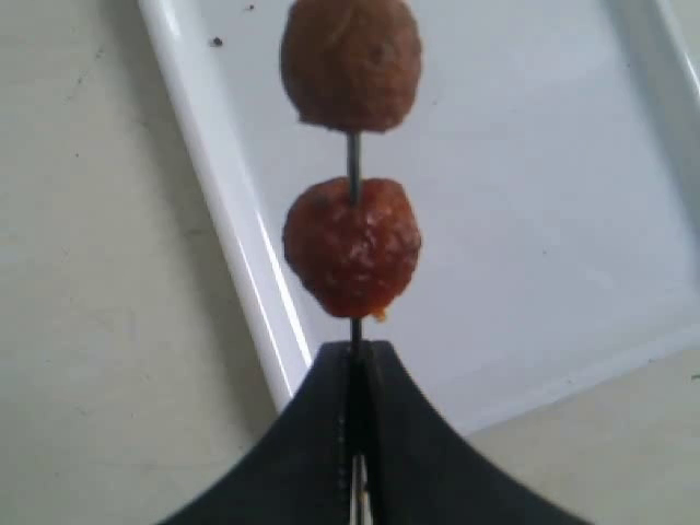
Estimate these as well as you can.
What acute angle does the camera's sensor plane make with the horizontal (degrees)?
7

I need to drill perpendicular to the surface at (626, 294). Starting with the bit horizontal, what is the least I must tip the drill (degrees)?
90

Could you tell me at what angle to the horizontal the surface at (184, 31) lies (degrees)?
30

